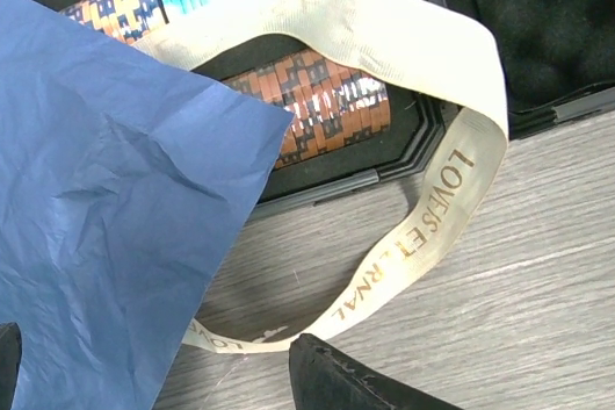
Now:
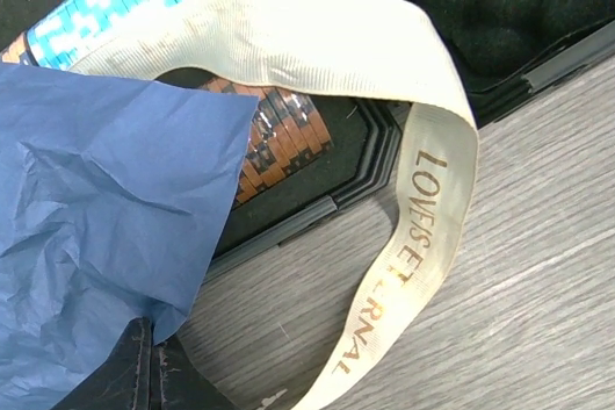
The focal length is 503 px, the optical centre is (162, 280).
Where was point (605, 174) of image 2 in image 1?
[584, 202]
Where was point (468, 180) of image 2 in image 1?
[486, 181]
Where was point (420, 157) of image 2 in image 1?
[453, 154]
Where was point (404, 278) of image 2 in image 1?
[407, 253]
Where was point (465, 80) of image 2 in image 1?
[509, 99]
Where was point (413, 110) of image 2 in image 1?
[461, 114]
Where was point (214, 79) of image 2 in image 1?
[306, 51]
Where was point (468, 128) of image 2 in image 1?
[501, 138]
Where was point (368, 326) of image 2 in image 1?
[367, 286]
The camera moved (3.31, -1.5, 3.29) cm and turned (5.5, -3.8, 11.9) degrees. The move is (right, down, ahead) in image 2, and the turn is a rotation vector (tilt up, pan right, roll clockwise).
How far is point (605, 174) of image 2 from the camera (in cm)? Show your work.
Match in image 1: (584, 202)
Lens distortion: too large to triangulate
Depth by eye ≈ 17.6 cm
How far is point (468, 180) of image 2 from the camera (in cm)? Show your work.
Match in image 1: (486, 181)
Lens distortion: small
Corrected for the turn = (486, 181) rotated by (-5.5, 3.8, -11.9) degrees = (504, 158)
Parallax in x = 504 - 468 = 36 px
Pixels from centre = 504 - 162 = 342 px
Depth = (focal length × move right - pixels from centre × move ahead) / parallax = (503 × 3.31 - 342 × 3.29) / 36 = (1664.93 - 1125.18) / 36 = 539.75 / 36 = 15.0 cm
